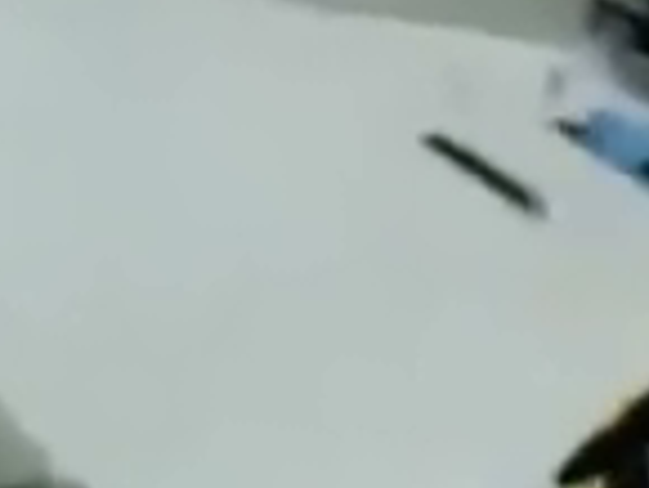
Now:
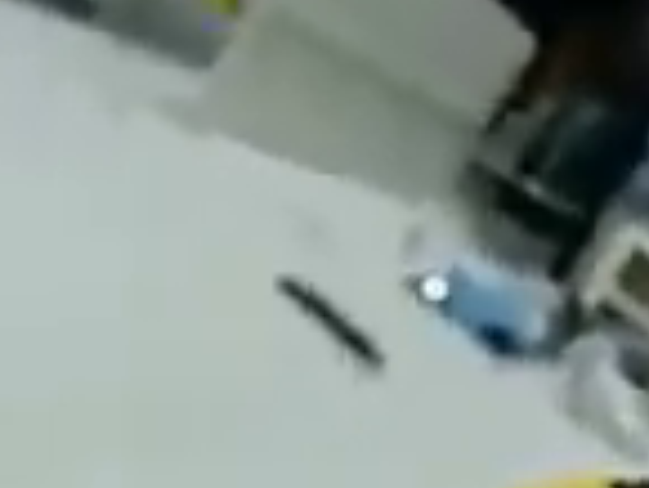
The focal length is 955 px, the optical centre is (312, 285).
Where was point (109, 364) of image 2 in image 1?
[262, 242]
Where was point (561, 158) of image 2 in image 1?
out of view
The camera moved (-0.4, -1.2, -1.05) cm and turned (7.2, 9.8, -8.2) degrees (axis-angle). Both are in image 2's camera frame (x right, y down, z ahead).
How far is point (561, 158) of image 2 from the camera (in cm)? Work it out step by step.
In image 1: out of view, so can't triangulate
Depth ~ 214.2 cm
